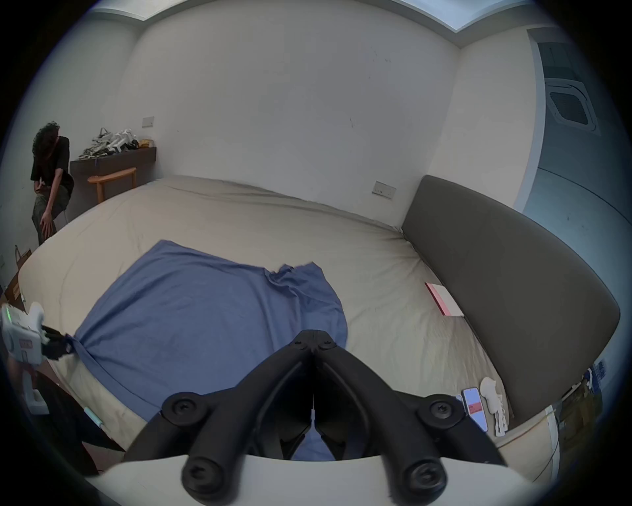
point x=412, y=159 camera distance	1172 millimetres.
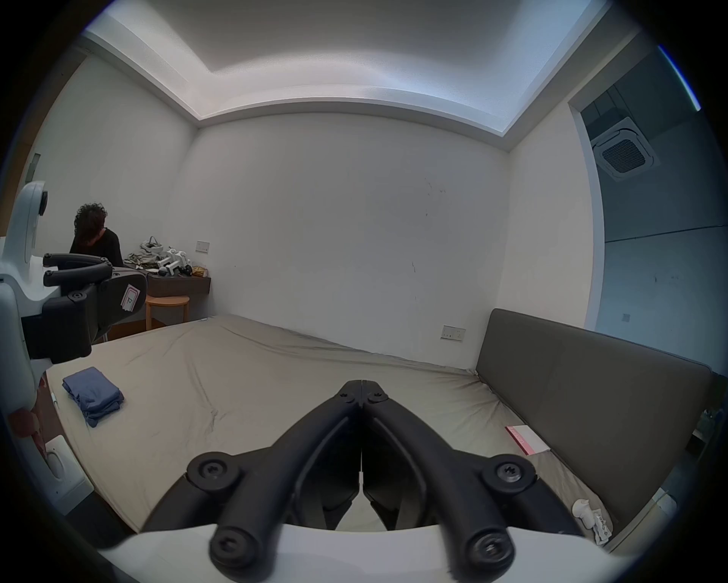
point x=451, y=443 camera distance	616 millimetres.
